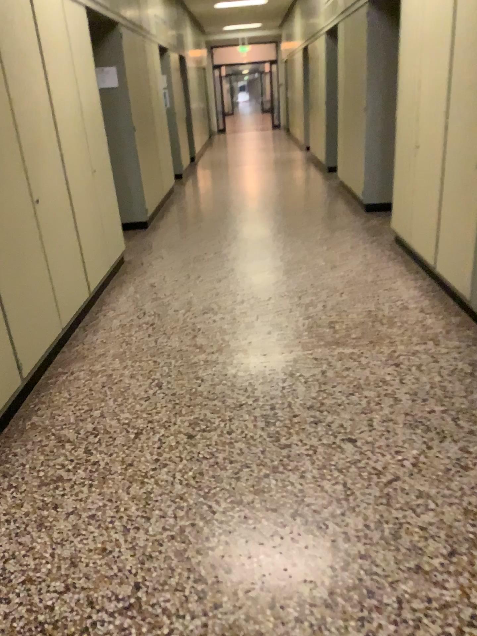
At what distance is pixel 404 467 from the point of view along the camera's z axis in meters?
2.13

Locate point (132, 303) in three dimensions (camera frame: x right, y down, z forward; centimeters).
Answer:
(-83, -6, 409)

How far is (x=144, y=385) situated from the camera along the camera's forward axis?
2885 mm

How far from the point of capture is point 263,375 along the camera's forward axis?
2896mm

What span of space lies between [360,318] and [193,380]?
1265 mm

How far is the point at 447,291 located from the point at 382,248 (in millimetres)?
1191

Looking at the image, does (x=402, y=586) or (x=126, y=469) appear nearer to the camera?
(x=402, y=586)

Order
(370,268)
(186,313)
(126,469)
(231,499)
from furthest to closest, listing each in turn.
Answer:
(370,268)
(186,313)
(126,469)
(231,499)

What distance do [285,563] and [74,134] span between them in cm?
322

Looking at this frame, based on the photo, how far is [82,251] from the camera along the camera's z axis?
3777 mm

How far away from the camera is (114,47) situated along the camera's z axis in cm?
486

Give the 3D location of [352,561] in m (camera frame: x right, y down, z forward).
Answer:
(0.38, 0.84, 1.73)

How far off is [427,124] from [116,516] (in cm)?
335

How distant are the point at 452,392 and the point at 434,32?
8.26ft

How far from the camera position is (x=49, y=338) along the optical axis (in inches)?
121

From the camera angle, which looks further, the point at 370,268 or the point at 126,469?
the point at 370,268

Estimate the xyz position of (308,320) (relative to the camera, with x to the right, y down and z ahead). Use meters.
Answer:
(0.48, 0.06, 3.52)

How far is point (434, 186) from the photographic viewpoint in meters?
3.66

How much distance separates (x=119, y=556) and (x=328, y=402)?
4.05 ft

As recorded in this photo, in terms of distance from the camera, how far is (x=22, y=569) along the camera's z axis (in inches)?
70.7

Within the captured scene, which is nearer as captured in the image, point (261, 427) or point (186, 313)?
point (261, 427)

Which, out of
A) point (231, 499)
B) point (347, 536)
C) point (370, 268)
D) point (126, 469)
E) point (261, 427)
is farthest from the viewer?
point (370, 268)

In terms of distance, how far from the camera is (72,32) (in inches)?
145
